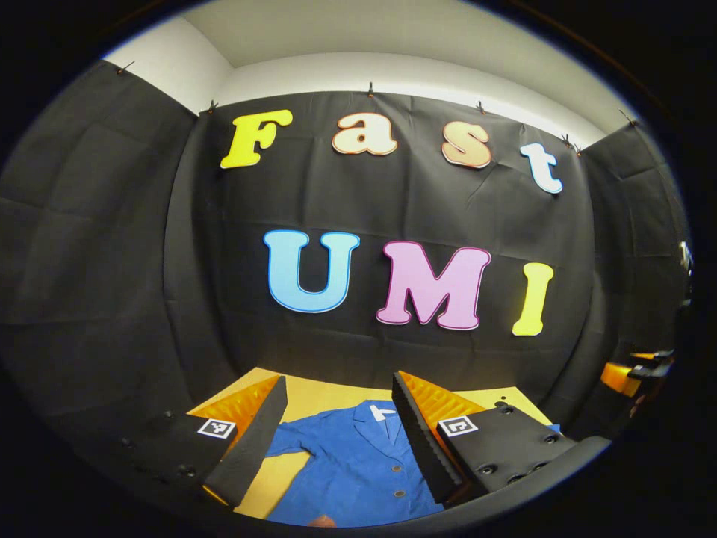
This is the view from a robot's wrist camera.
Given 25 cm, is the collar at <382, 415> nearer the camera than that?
no
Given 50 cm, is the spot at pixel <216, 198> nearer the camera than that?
no
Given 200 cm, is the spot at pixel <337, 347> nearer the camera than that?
yes
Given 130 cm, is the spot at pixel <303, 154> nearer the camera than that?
yes
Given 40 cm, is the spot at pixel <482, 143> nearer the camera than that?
no
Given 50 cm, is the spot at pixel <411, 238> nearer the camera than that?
no
